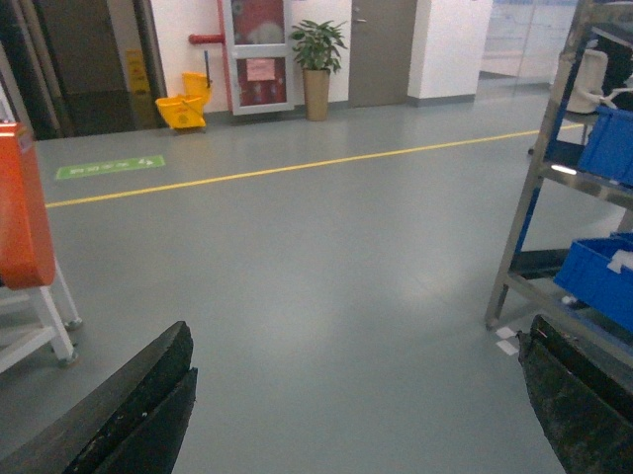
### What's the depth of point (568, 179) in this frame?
It's 1.2 metres away.

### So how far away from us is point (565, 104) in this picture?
Around 1.1 metres.

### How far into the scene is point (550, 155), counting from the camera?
Roughly 1.2 metres from the viewpoint.

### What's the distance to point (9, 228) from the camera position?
Looks like 1.0 metres.

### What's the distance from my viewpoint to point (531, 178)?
Depth: 1.3 metres.

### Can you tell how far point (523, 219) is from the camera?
The depth is 1.3 metres.

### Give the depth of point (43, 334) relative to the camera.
It's roughly 1.3 metres from the lens.

